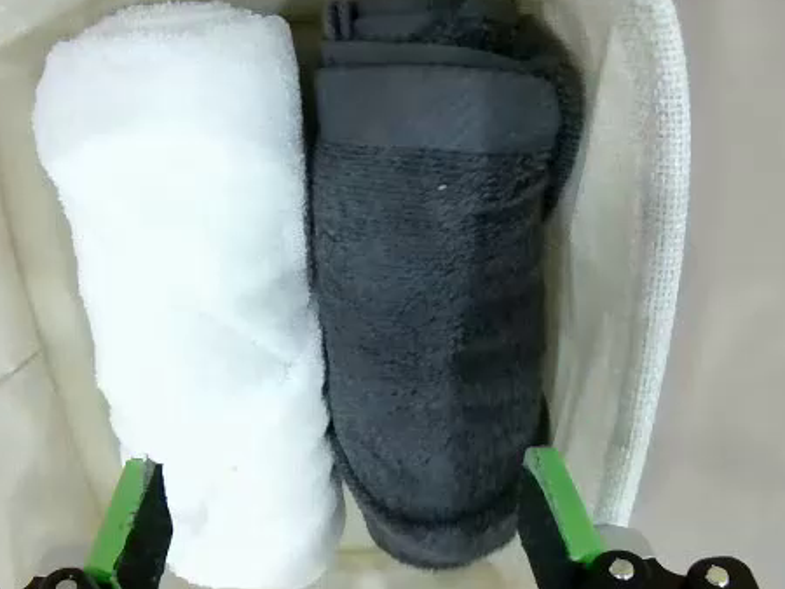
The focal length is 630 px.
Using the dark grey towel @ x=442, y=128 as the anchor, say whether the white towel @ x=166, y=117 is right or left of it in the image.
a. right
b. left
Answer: b
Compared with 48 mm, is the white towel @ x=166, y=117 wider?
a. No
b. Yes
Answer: b
